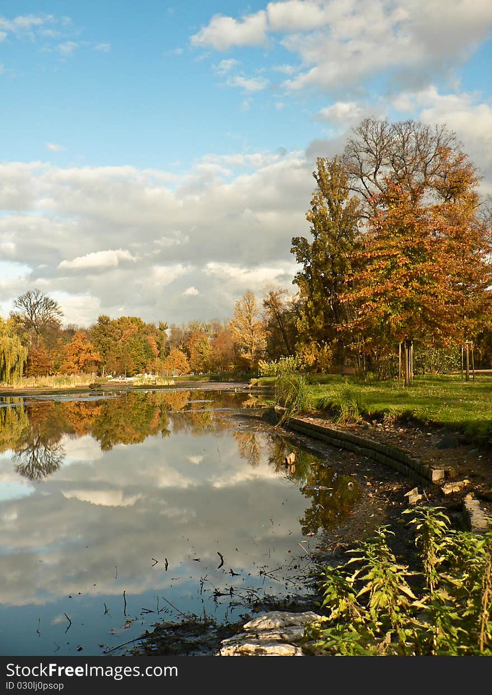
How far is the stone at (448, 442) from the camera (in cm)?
763.7
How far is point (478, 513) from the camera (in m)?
4.582
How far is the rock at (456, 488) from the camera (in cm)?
585.9
